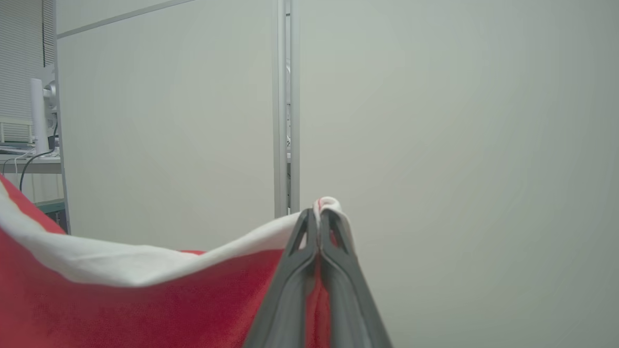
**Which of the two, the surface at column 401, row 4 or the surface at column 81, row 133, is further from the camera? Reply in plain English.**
The more distant is the surface at column 81, row 133.

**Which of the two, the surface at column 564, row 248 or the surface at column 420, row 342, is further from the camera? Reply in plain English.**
The more distant is the surface at column 420, row 342.

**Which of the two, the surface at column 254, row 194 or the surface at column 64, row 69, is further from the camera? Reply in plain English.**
The more distant is the surface at column 64, row 69.

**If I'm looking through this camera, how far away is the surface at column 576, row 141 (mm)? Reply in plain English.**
Its depth is about 519 mm.

